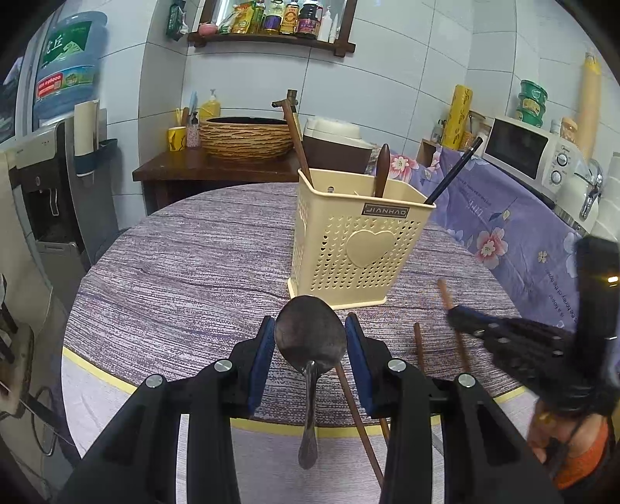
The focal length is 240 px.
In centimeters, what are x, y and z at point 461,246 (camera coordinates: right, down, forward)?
(36.9, -3.4, 49.6)

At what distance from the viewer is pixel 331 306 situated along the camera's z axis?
0.966ft

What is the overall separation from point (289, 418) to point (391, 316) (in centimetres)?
18.7

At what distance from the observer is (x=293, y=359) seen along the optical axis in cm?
12.0

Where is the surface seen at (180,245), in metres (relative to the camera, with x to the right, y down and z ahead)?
(-0.210, -0.024, 0.343)

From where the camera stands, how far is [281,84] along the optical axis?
2.902ft

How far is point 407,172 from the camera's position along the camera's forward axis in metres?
0.736

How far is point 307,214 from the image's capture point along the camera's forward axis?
0.698 ft

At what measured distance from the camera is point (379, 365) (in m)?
0.082

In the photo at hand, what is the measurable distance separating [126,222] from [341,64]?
3.972 feet

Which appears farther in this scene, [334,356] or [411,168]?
[411,168]

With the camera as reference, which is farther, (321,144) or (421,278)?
(321,144)

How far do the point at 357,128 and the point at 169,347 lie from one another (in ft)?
2.417

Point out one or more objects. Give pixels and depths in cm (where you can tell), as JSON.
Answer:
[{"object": "purple floral cloth", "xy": [515, 240]}, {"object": "water dispenser", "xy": [50, 186]}, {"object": "microwave", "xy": [531, 155]}, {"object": "woven basket", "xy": [248, 136], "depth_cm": 65.4}, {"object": "cream perforated utensil holder", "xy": [360, 248], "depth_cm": 24.0}, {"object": "dark metal spoon", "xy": [310, 333], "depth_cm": 12.2}]

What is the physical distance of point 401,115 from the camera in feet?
3.357

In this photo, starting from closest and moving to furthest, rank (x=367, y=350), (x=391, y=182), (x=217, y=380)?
(x=217, y=380) → (x=367, y=350) → (x=391, y=182)

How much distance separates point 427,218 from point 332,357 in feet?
0.630

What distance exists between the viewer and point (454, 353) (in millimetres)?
259
